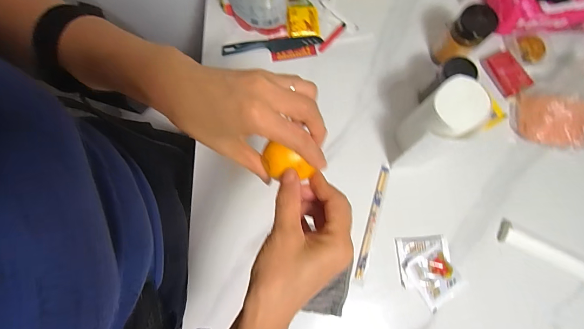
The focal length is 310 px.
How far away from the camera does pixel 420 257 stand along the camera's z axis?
530 mm

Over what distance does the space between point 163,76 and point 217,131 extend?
59 millimetres

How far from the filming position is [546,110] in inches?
22.20

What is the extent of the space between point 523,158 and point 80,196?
0.691 meters

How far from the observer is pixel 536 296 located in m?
0.523

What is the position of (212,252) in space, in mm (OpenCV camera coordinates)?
(-133, 146, 523)

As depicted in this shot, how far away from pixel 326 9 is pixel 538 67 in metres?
0.432

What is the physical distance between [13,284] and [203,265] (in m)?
0.388

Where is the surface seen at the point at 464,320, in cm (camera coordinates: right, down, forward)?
(28.3, 25.6, 51.7)

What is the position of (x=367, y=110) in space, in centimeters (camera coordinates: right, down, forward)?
(14.5, -10.5, 60.6)

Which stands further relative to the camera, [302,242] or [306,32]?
[306,32]

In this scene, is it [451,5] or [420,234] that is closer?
[420,234]

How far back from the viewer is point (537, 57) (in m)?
0.617

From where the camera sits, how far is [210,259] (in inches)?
20.32

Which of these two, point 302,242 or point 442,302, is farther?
point 442,302

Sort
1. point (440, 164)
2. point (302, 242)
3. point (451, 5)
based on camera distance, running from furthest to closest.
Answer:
point (451, 5) > point (440, 164) > point (302, 242)

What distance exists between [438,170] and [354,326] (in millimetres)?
307

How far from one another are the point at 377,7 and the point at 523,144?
0.391 metres

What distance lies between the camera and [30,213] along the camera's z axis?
0.499 ft

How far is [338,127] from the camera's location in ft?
1.926

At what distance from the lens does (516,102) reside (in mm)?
611

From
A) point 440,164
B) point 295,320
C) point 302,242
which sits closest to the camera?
point 302,242

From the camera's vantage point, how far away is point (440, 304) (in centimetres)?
52.2
